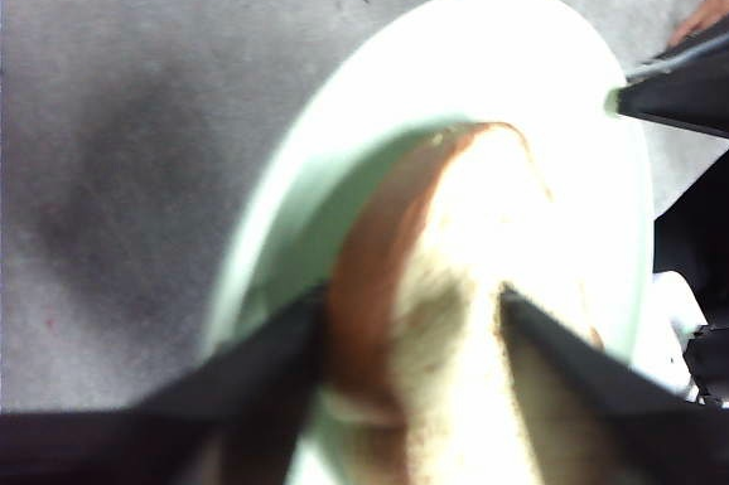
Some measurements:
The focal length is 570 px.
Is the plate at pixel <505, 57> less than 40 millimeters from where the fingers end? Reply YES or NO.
NO.
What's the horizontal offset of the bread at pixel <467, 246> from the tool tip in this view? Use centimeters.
1.2 centimeters to the right.
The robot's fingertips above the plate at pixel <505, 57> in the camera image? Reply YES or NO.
NO.
